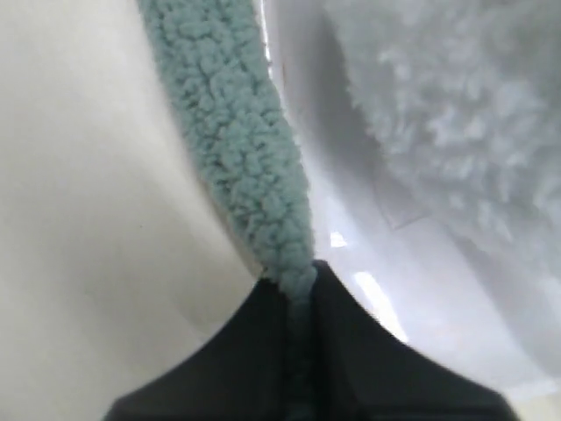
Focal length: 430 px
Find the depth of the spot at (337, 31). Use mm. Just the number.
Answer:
155
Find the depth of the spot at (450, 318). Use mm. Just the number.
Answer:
171
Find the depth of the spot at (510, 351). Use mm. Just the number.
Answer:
176
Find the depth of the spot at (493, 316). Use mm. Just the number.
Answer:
174
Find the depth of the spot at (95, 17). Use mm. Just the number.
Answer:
143
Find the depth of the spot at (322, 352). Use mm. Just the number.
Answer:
81
